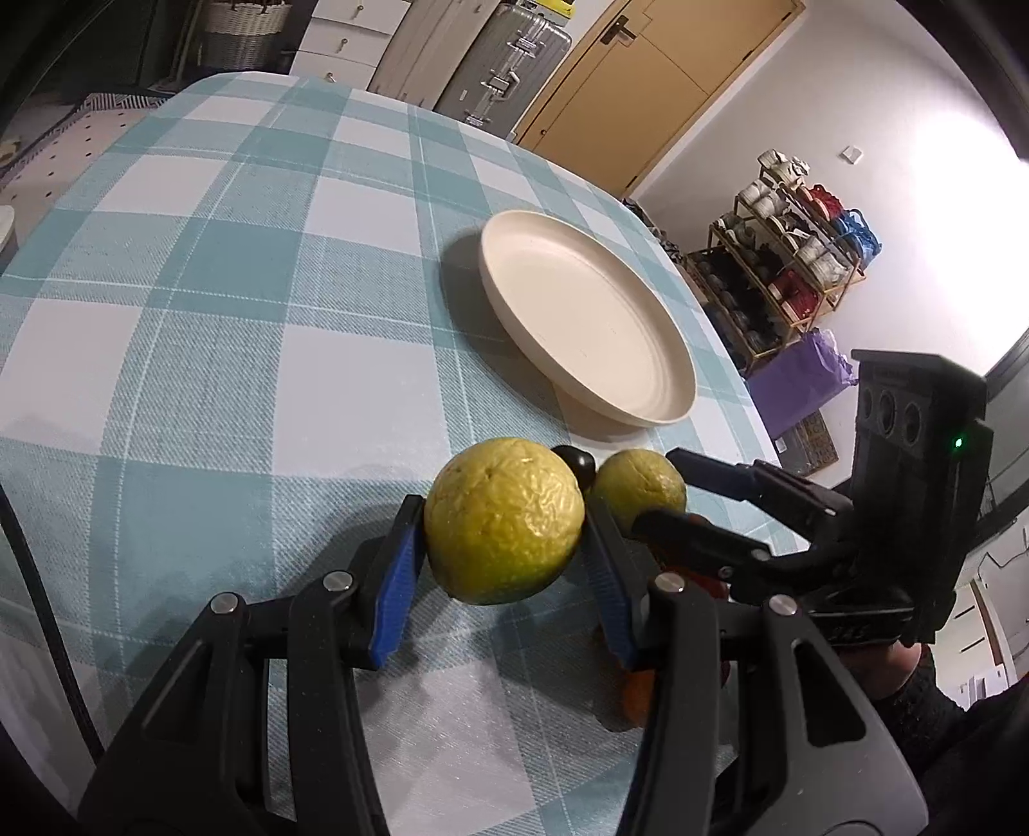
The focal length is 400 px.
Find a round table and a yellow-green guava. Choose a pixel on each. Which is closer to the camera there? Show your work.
Round table: at (193, 309), depth ≈ 13.2 cm
Yellow-green guava: at (503, 519), depth ≈ 9.4 cm
Compare the depths: 9.4 < 13.2
Answer: yellow-green guava
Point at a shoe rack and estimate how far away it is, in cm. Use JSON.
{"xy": [798, 251], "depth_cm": 120.6}
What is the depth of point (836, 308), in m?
1.26
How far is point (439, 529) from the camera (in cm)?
9.8
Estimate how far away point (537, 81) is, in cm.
122.2
